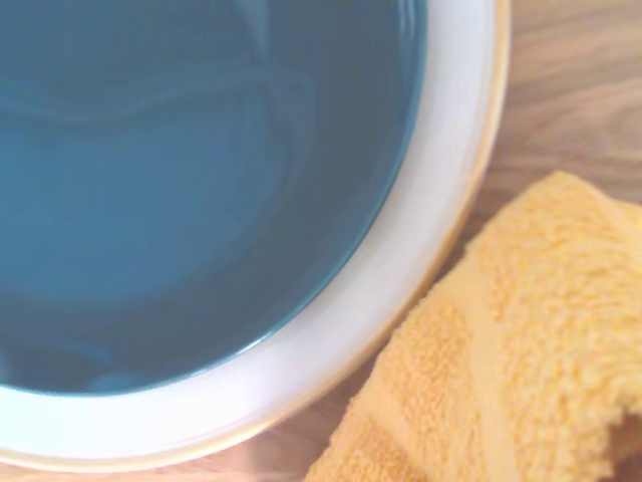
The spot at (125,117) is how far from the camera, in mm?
201
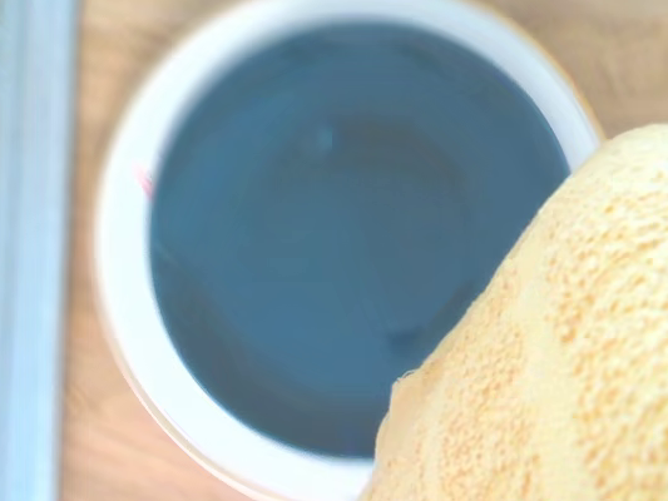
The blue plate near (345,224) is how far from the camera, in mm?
386
